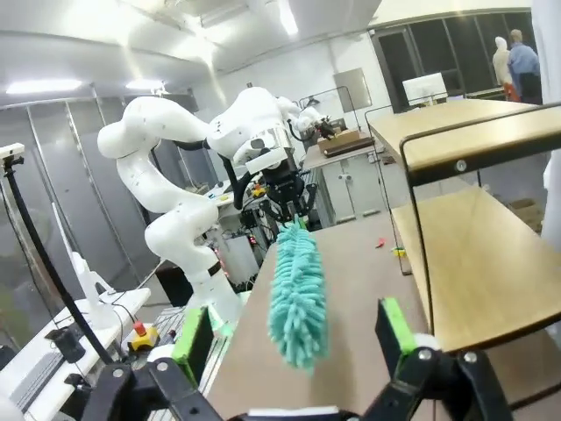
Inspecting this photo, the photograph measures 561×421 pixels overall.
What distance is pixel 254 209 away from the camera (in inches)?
100.78

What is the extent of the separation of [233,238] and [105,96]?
2973 millimetres

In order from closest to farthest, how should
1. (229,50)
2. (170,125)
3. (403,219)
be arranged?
(403,219) → (170,125) → (229,50)

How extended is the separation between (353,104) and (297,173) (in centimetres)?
560.4

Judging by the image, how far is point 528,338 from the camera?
0.361 meters

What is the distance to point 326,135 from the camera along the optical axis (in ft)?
7.885

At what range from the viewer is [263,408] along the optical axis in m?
0.450

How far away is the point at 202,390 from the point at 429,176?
0.745 m

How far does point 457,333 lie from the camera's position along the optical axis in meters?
0.268

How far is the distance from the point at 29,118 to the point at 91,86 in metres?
1.132

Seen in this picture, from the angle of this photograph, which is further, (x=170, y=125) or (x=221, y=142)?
(x=170, y=125)

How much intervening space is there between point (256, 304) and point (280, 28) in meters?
5.011

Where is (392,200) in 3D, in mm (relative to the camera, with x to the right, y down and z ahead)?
(1267, -199, 3451)

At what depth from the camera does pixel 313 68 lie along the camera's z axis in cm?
550.5

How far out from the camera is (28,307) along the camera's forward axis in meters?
2.146

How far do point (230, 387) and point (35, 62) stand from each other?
10.943ft

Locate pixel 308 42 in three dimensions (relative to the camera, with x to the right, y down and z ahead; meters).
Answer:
(0.523, -3.292, 5.301)

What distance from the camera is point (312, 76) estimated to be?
5562mm

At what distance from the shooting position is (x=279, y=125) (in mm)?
670

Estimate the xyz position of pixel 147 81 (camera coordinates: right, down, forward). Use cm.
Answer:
(-202.6, -207.6, 419.9)

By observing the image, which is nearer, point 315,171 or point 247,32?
point 315,171

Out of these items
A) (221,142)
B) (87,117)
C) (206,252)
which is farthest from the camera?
(87,117)

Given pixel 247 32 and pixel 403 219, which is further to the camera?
pixel 247 32
